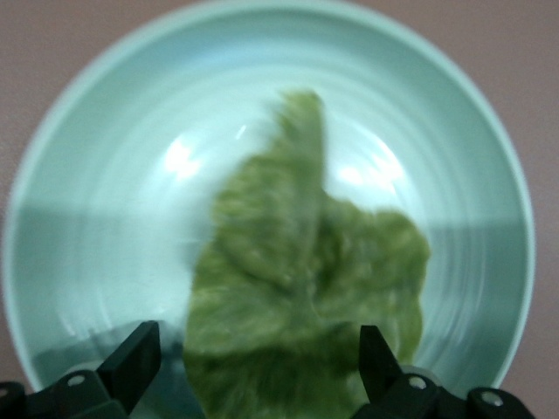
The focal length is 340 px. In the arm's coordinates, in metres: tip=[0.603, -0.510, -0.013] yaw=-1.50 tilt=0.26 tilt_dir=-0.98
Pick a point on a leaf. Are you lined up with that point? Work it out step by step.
Leaf: pixel (305, 305)
Spot straight below the gripper: (261, 341)
Gap right in the image ≈ 0.016 m
Gap up in the image ≈ 0.022 m
Image right, in the arm's axes = (cos(yaw), sin(yaw)) = (cos(-1.50), sin(-1.50)) = (0.071, -0.997)
Image up, in the arm's axes = (-sin(yaw), cos(yaw)) = (0.997, 0.071)
Move = gap right × image right + gap up × image up = 0.016 × (0.071, -0.997) + 0.022 × (0.997, 0.071) = (0.023, -0.014) m
Goal = tip + move = (0.603, -0.510) + (0.023, -0.014) = (0.626, -0.524) m
Length of the move = √(0.023² + (-0.014)²) = 0.027 m
Lined up (within 0.02 m)? 0.027 ≥ 0.02, so no
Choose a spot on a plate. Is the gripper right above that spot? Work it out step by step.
Plate: pixel (79, 219)
Spot straight below the gripper: (261, 341)
Gap right in the image ≈ -0.075 m
Gap up in the image ≈ 0.060 m
Image right, in the arm's axes = (cos(yaw), sin(yaw)) = (cos(-1.50), sin(-1.50)) = (0.071, -0.997)
Image up, in the arm's axes = (-sin(yaw), cos(yaw)) = (0.997, 0.071)
Move = gap right × image right + gap up × image up = -0.075 × (0.071, -0.997) + 0.060 × (0.997, 0.071) = (0.054, 0.079) m
Goal = tip + move = (0.603, -0.510) + (0.054, 0.079) = (0.657, -0.431) m
Length of the move = √(0.054² + 0.079²) = 0.096 m
Lined up (within 0.02 m)? 0.096 ≥ 0.02, so no
